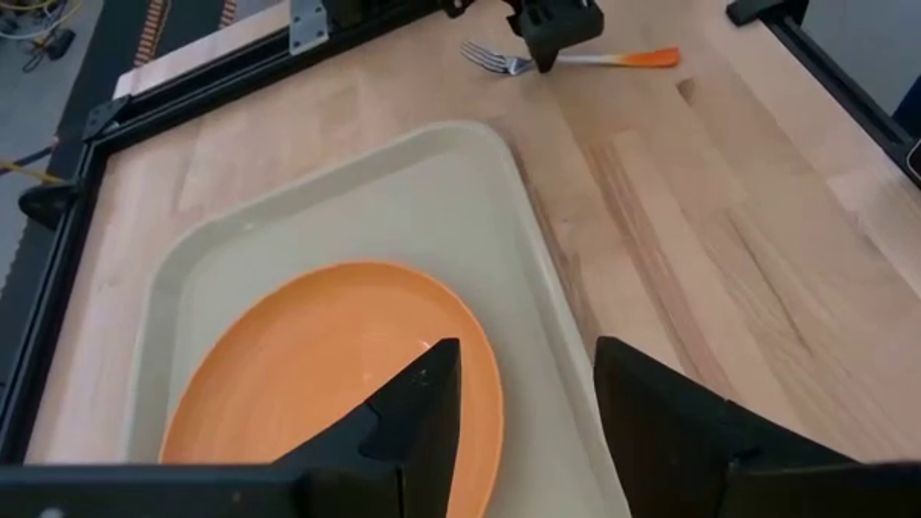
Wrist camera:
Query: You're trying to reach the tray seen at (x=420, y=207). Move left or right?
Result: Looks like left.
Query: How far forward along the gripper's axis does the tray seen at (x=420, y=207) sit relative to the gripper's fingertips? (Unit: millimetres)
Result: Roughly 337 millimetres.
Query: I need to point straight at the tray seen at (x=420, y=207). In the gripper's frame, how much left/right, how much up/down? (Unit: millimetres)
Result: Move 71 millimetres left and 33 millimetres down.
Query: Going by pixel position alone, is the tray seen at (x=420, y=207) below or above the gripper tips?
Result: The tray seen at (x=420, y=207) appears above the gripper tips in the photo.
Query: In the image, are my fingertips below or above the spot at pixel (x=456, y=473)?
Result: The fingertips appear above the spot at pixel (x=456, y=473) in the image.
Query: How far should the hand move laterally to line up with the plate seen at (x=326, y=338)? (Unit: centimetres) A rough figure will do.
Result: 14 centimetres left, more or less.
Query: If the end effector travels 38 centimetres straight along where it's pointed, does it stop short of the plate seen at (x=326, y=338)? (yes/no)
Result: no
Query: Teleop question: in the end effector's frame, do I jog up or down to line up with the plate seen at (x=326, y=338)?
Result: Shift down.
